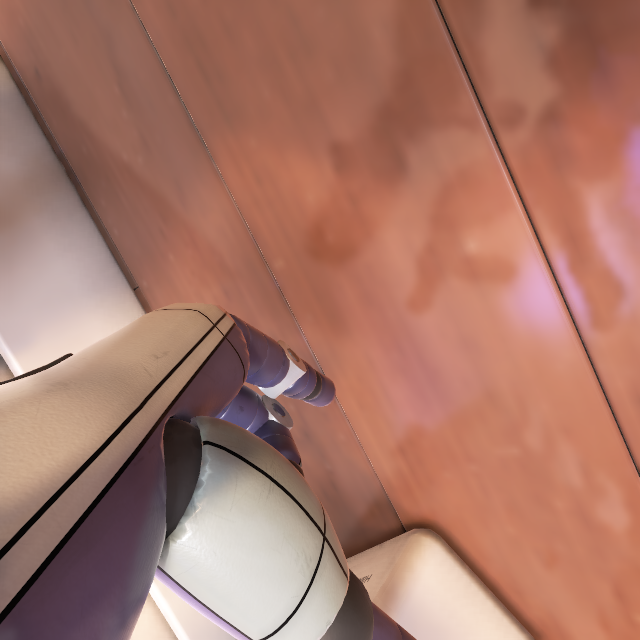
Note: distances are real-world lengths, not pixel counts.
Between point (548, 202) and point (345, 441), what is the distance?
0.184m

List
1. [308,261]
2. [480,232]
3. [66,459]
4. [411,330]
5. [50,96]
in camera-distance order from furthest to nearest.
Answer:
[50,96] → [308,261] → [411,330] → [480,232] → [66,459]

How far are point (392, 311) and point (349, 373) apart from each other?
53 mm

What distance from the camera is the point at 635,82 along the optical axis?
143 millimetres

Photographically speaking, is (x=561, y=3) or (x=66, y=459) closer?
(x=66, y=459)

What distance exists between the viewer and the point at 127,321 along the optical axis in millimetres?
354

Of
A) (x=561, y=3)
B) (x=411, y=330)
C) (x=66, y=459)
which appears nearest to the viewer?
(x=66, y=459)

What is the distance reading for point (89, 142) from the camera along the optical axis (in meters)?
0.321

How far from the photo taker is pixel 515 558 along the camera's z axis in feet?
0.819

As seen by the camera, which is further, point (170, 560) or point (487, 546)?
point (487, 546)

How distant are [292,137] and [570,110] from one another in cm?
12.0

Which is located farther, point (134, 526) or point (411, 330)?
point (411, 330)

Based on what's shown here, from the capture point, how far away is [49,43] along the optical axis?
0.302 meters

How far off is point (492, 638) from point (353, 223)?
0.748 feet

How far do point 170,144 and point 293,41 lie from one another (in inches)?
4.21

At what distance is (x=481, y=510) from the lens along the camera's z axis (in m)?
0.250

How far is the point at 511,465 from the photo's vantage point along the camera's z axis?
0.227m

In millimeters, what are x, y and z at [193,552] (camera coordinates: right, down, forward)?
(-21, 38, 75)

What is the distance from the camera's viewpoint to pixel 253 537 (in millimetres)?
78

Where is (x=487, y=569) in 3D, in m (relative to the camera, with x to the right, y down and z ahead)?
(0.096, 0.143, 0.265)

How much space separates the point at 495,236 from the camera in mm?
186

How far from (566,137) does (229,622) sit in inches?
6.79

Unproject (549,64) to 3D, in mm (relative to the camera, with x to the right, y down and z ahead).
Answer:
(76, -85, 154)
